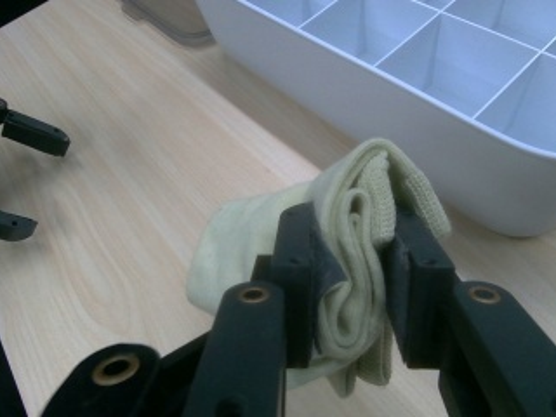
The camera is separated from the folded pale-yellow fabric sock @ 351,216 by 8.7 cm.
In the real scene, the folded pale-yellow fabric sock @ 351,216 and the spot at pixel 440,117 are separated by 9.2 cm, point to point.
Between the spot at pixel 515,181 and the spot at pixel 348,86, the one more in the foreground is the spot at pixel 515,181.
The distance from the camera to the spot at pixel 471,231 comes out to 20.1 cm.
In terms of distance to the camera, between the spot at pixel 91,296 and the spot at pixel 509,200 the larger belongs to the spot at pixel 91,296.
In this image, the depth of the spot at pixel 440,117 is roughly 15.3 cm.
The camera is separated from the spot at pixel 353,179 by 8.9 cm.
